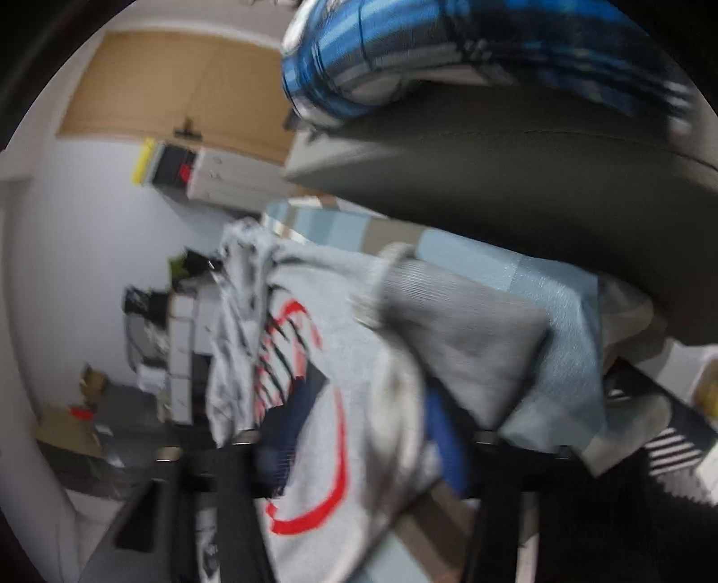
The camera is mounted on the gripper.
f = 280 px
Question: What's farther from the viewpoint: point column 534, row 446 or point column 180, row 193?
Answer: That would be point column 180, row 193.

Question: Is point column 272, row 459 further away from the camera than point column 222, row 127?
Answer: no

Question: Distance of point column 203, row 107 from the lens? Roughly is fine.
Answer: Point column 203, row 107 sits about 124 centimeters away.

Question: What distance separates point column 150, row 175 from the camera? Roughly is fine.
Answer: Looks like 101 centimeters.

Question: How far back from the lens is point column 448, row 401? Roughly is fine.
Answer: About 9 centimeters from the camera.

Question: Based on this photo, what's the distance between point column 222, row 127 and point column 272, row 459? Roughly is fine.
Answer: Just about 207 centimeters.

